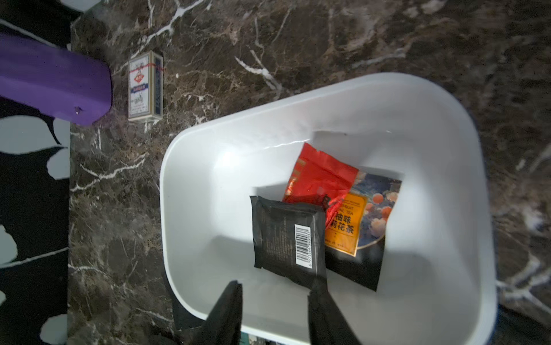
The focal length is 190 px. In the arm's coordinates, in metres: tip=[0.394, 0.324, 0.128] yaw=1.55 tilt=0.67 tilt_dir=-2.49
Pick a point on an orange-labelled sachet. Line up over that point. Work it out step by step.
Orange-labelled sachet: pixel (346, 227)
Spot straight below the gripper: (313, 244)
Gap right in the picture ~ 0.025 m
Gap up in the picture ~ 0.013 m
Picture right, in the arm's axes = (cos(yaw), sin(yaw)) = (cos(1.55), sin(1.55)) = (0.021, 1.000)
Picture up, in the arm's axes = (-sin(yaw), cos(yaw)) = (-1.000, 0.021)
Move = gap right * picture right + gap up * picture up = 0.025 * (0.021, 1.000) + 0.013 * (-1.000, 0.021) = (-0.012, 0.025) m
New position = tip + move = (0.394, 0.324) + (-0.012, 0.025) = (0.382, 0.349) m
Distance to move = sqrt((-0.012)**2 + 0.025**2) = 0.028 m
Already lined up (within 0.02 m)? 0.028 >= 0.02, so no
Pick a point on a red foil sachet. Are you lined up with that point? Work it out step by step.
Red foil sachet: pixel (318, 176)
Spot straight below the gripper: (313, 244)
Gap right in the picture ~ 0.004 m
Gap up in the picture ~ 0.054 m
Picture right, in the arm's axes = (cos(yaw), sin(yaw)) = (cos(1.55), sin(1.55)) = (0.021, 1.000)
Picture up, in the arm's axes = (-sin(yaw), cos(yaw)) = (-1.000, 0.021)
Move = gap right * picture right + gap up * picture up = 0.004 * (0.021, 1.000) + 0.054 * (-1.000, 0.021) = (-0.054, 0.005) m
New position = tip + move = (0.394, 0.324) + (-0.054, 0.005) = (0.340, 0.329) m
Distance to move = sqrt((-0.054)**2 + 0.005**2) = 0.054 m
Lined up (within 0.02 m)? 0.054 >= 0.02, so no
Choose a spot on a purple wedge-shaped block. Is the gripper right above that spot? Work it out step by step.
Purple wedge-shaped block: pixel (54, 83)
Spot straight below the gripper: (313, 244)
Gap right in the picture ~ -0.384 m
Gap up in the picture ~ 0.187 m
Picture right, in the arm's axes = (cos(yaw), sin(yaw)) = (cos(1.55), sin(1.55)) = (0.021, 1.000)
Picture up, in the arm's axes = (-sin(yaw), cos(yaw)) = (-1.000, 0.021)
Move = gap right * picture right + gap up * picture up = -0.384 * (0.021, 1.000) + 0.187 * (-1.000, 0.021) = (-0.195, -0.380) m
New position = tip + move = (0.394, 0.324) + (-0.195, -0.380) = (0.199, -0.056) m
Distance to move = sqrt((-0.195)**2 + (-0.380)**2) = 0.427 m
Lined up (within 0.02 m)? 0.427 >= 0.02, so no
